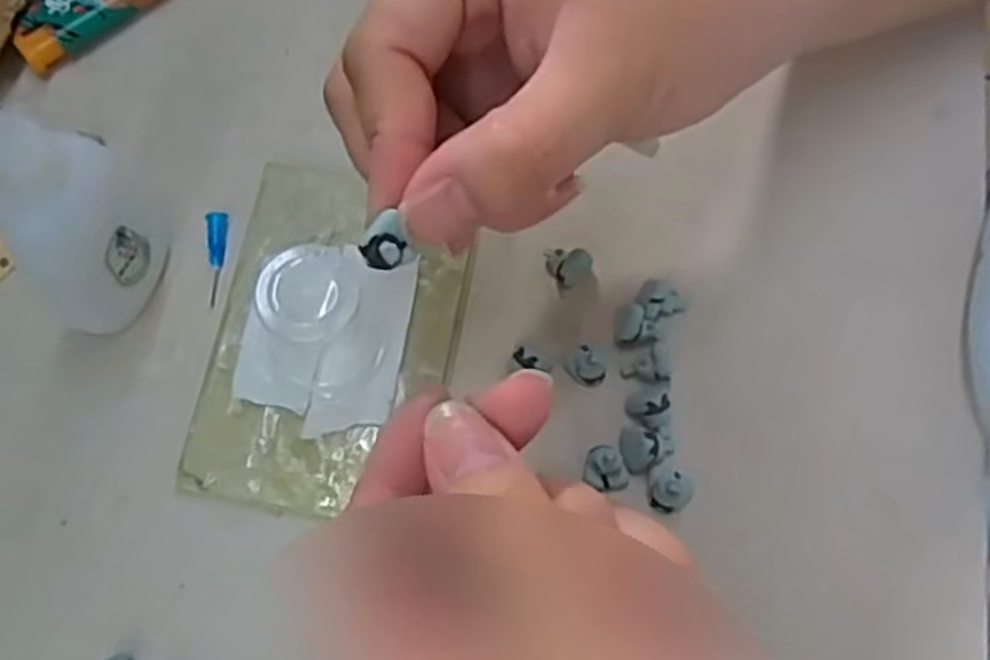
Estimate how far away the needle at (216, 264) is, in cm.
27.1
